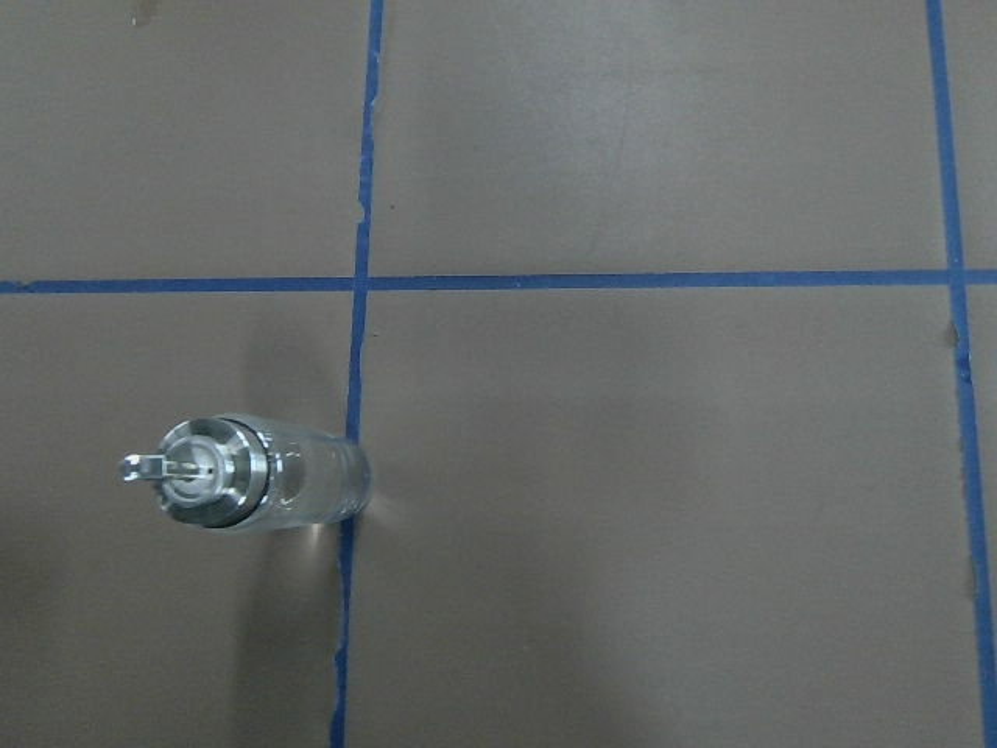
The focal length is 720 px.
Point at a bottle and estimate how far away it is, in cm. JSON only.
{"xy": [229, 474], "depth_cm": 32.9}
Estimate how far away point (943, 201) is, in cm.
48.1
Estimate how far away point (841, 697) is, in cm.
44.3
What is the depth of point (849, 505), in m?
0.46
